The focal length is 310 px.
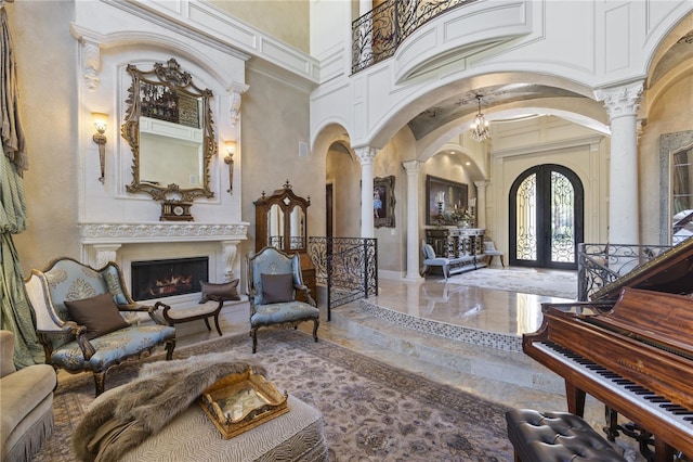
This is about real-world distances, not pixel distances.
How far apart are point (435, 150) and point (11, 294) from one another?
7008mm

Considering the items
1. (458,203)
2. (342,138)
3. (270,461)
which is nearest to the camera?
(270,461)

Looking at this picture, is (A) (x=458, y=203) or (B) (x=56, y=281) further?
(A) (x=458, y=203)

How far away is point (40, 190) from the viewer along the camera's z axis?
143 inches

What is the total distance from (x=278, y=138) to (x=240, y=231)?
2001mm

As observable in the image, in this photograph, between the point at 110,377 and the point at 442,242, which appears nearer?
the point at 110,377

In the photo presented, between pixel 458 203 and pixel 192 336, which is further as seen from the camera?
pixel 458 203

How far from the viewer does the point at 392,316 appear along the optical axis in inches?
168

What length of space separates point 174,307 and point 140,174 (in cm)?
195

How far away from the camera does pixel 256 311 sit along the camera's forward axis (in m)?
3.87

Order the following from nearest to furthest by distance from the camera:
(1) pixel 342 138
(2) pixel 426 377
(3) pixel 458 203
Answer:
(2) pixel 426 377
(1) pixel 342 138
(3) pixel 458 203

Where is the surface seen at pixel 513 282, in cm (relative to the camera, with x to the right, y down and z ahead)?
(351, 108, 654)

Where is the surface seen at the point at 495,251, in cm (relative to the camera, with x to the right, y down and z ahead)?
(429, 58, 900)

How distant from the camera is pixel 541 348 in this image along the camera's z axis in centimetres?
186

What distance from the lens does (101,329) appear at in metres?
2.92

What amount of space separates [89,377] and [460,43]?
547 cm

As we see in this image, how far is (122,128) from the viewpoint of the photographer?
420 centimetres

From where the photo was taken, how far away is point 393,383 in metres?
2.83

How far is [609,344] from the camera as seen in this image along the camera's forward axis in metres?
1.48

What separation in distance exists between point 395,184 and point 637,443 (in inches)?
235

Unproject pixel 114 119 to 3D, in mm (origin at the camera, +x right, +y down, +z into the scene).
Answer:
(-3077, -1470, 4137)

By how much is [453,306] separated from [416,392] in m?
2.06

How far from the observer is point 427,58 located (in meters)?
4.13
